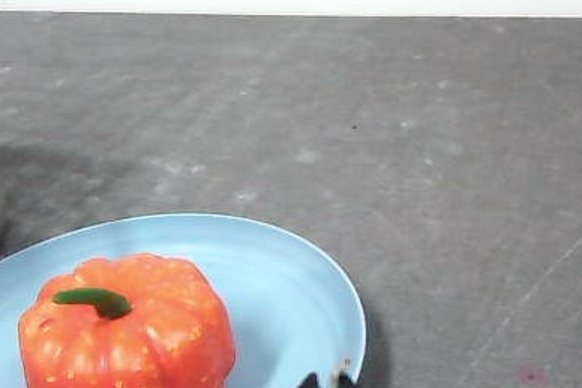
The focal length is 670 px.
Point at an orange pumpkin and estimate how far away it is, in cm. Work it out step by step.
Pixel: (126, 340)
Edges: (24, 366), (232, 342)
Size in pixels = √((232 − 24)² + (366 − 342)²) = 209 px
Real size ≈ 7.5 cm
Distance = focal length × real size / size in pixels = 670 × 7.5 / 209 = 24.0 cm
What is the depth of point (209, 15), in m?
0.774
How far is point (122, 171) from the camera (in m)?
0.465
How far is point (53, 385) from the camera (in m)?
0.238
